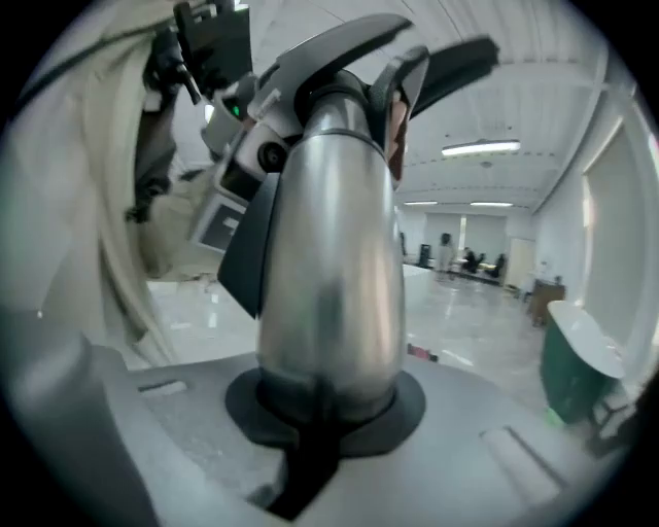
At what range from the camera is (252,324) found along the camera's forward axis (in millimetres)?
1633

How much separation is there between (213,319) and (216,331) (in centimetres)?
29.6

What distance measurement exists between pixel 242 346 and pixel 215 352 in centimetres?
25.6

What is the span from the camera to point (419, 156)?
2.677 metres

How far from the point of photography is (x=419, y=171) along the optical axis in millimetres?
3329

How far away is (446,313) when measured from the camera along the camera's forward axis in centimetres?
214.9

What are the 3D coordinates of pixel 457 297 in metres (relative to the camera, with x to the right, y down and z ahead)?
(2.825, 0.761, 2.841)

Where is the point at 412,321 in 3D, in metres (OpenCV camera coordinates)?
(1.134, 0.804, 1.934)

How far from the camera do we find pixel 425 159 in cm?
269.2

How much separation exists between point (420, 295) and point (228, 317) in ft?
10.147

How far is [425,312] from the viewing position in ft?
7.216

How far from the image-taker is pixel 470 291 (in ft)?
10.660

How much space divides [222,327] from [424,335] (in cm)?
235.9

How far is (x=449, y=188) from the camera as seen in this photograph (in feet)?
12.733

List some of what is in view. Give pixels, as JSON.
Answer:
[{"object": "silver kettle", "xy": [330, 268]}, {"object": "green bin", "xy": [577, 370]}]
